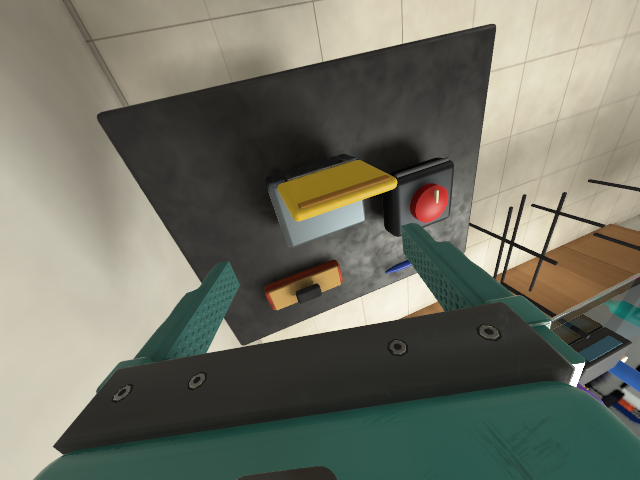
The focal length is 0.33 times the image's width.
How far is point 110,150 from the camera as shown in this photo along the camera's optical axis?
0.785 metres

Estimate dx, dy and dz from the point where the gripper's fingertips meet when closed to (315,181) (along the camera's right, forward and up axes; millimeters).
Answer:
(-3, 127, 81)

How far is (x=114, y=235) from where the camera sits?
25.76 inches

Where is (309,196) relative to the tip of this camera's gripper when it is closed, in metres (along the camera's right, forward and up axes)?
(-0.009, 0.097, 0.057)

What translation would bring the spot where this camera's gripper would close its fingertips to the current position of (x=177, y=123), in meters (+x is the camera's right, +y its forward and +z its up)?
(-0.188, 0.161, 0.167)

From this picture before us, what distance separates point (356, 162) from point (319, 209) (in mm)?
111

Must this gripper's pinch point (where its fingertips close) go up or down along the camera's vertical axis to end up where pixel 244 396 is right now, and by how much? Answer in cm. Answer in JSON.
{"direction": "down", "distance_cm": 2.4}

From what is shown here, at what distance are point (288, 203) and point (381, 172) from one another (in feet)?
0.364

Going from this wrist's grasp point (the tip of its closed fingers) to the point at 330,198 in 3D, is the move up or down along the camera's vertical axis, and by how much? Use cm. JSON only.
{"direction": "up", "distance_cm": 5.2}

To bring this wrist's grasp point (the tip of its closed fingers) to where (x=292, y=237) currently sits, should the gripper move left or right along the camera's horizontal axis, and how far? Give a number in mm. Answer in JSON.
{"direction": "left", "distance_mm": 40}

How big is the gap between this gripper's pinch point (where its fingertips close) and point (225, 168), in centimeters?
27.4

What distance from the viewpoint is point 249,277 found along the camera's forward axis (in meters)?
0.453

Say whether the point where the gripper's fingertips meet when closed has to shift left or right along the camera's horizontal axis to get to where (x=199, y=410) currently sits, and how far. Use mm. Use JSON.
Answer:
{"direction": "left", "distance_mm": 24}

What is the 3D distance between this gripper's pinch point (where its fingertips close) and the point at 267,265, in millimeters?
320

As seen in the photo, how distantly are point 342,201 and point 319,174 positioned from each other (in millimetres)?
75

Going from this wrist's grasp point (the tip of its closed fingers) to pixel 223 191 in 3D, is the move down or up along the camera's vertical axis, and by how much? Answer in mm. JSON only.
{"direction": "up", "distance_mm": 87}

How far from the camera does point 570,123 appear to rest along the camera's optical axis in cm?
186.0

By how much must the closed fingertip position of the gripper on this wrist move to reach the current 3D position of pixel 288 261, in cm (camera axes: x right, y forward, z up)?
(-6.0, 31.3, -3.2)

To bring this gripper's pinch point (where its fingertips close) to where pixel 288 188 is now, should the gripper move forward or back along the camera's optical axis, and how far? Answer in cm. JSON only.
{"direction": "forward", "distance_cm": 12.5}

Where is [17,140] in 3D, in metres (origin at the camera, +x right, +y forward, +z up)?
(-0.610, 0.472, 0.201)
